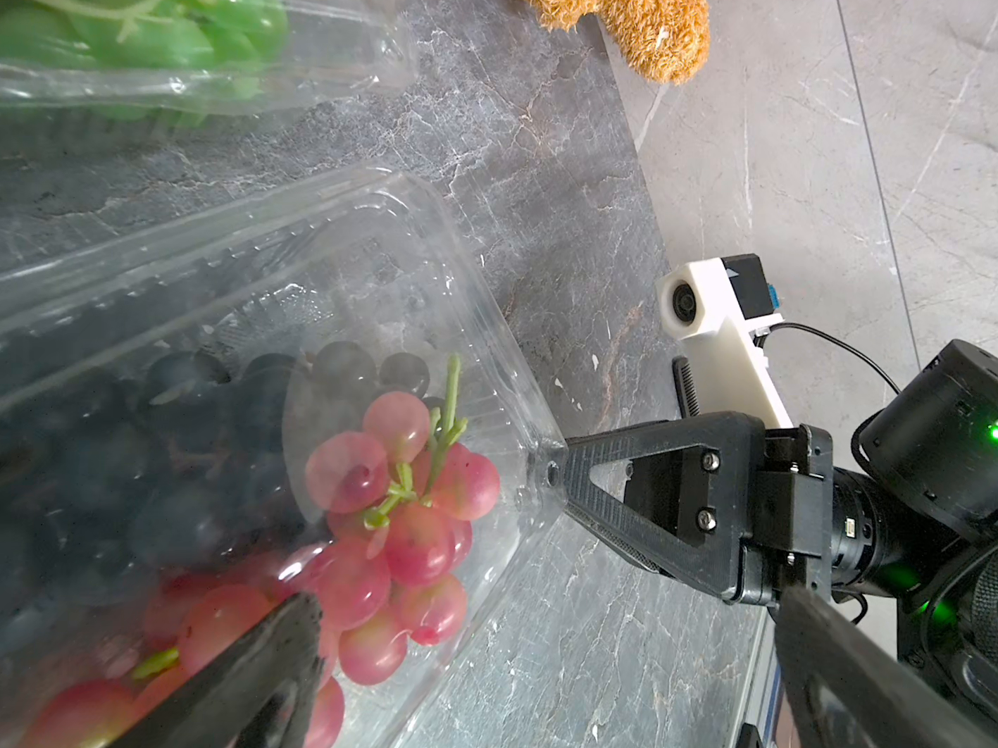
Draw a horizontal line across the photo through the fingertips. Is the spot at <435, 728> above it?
no

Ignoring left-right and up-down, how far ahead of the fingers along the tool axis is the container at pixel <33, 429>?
3.7cm

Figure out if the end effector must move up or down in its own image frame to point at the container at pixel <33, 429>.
up

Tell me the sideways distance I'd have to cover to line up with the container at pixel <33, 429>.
left 13.1cm

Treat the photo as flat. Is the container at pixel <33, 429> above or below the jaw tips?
above

